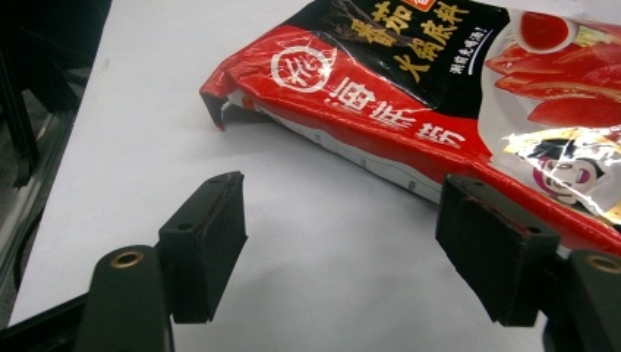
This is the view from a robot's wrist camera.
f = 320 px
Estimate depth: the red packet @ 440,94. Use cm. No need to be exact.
14 cm.
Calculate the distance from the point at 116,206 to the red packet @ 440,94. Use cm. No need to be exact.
15 cm.
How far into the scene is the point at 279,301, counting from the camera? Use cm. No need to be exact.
11 cm.
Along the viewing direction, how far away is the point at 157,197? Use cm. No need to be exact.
14 cm.
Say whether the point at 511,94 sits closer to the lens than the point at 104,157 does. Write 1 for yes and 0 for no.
1
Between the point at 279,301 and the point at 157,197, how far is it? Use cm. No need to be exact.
7 cm.
